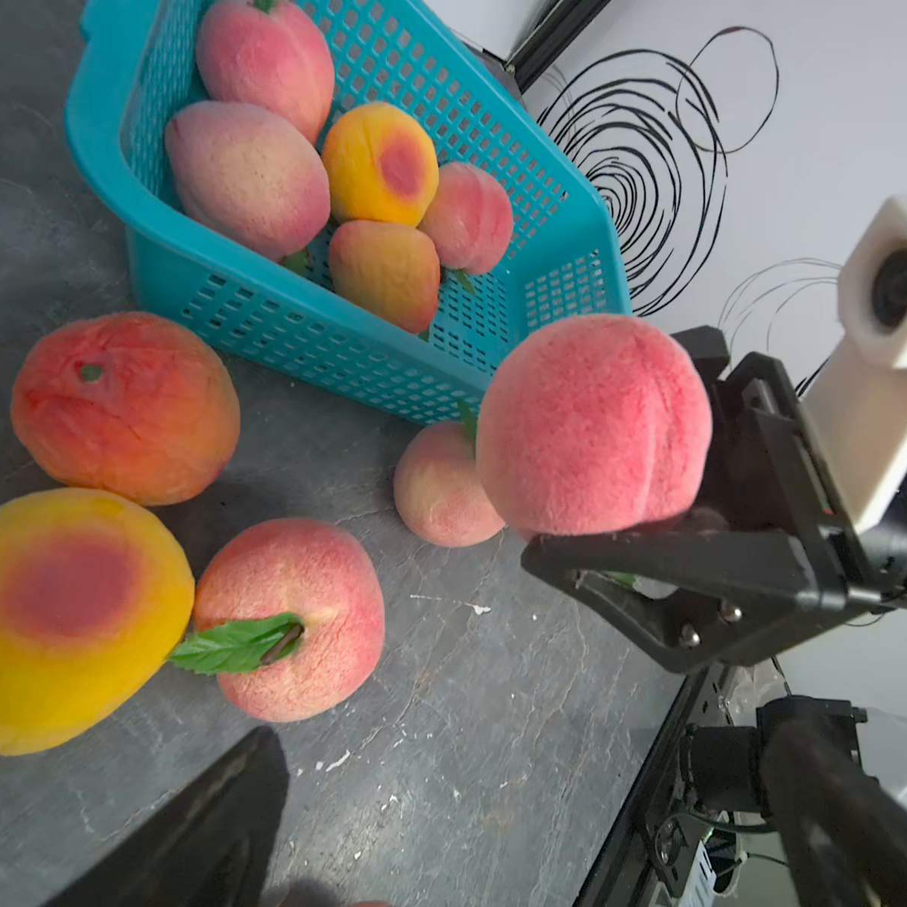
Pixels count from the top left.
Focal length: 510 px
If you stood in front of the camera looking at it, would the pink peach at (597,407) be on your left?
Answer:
Yes.
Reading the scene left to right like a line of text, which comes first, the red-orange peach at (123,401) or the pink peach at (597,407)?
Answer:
The red-orange peach.
